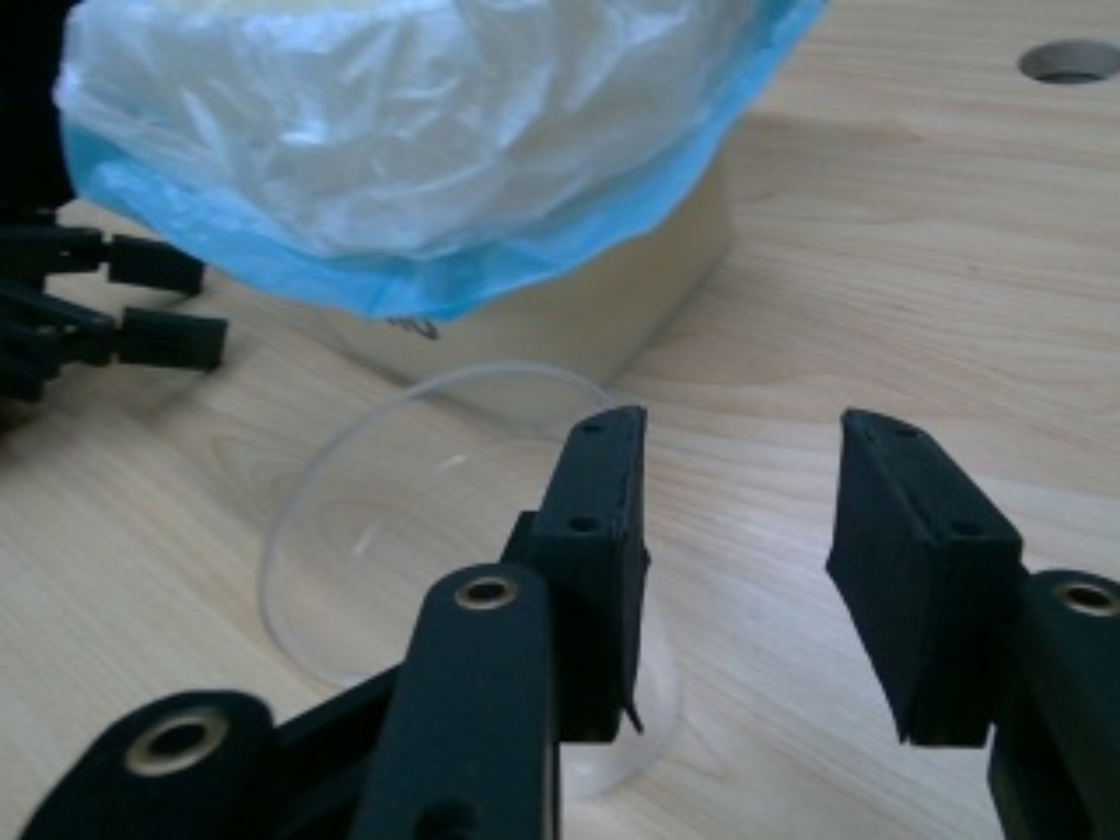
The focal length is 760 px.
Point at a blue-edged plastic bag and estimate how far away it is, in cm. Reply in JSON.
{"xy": [393, 152], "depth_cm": 17.2}
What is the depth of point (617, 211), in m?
0.219
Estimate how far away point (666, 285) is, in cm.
29.1
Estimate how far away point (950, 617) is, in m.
0.075
